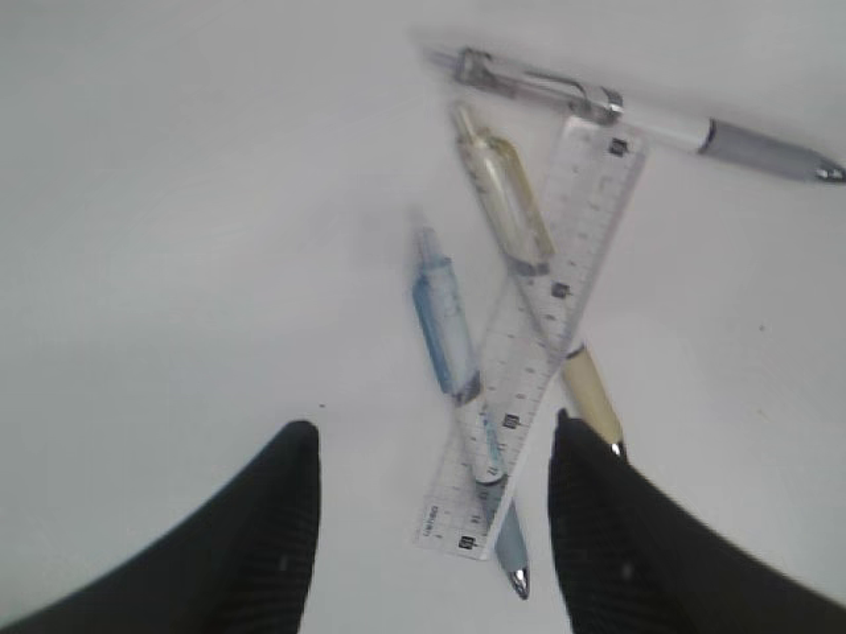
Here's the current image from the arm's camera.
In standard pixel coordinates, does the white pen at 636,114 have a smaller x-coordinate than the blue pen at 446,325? No.
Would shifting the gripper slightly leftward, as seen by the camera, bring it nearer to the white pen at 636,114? No.
